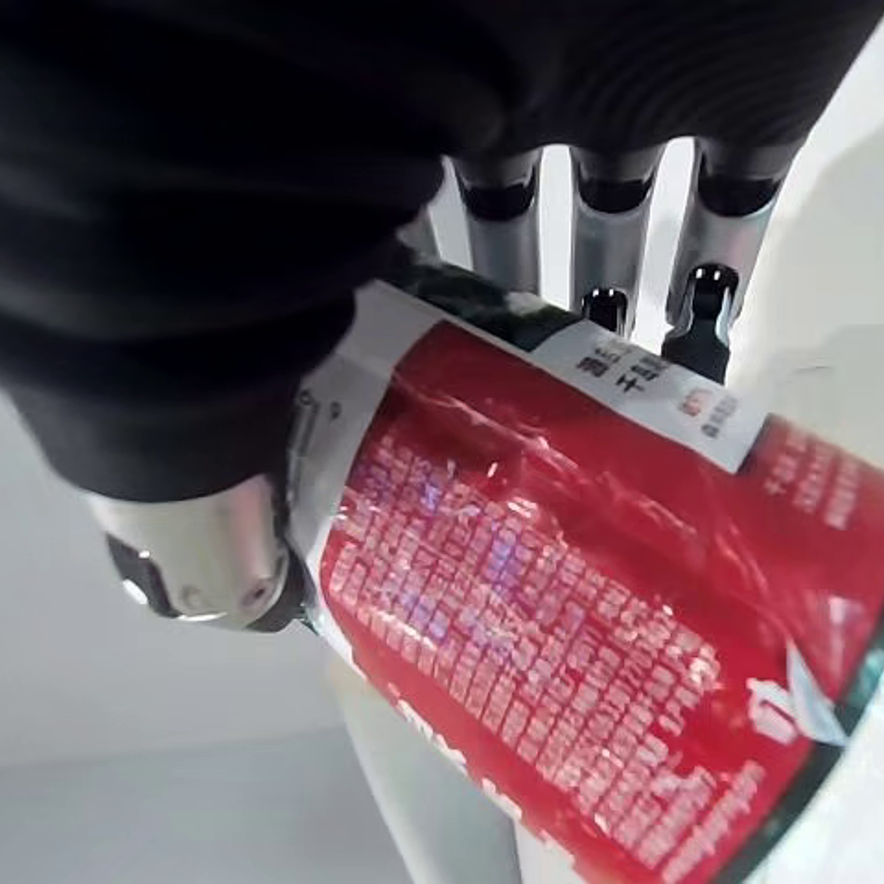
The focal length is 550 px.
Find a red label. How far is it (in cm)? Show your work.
Position in the image: (584, 599)
Opposite edges: (338, 521), (789, 688)
Size in pixels = √((789 − 338)² + (688 − 521)²) = 481 px
Real size ≈ 6.6 cm
Depth = focal length × real size / size in pixels = 550 × 6.6 / 481 = 7.5 cm
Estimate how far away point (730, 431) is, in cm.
8.1
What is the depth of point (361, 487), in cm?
8.3
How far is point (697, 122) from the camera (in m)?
0.067
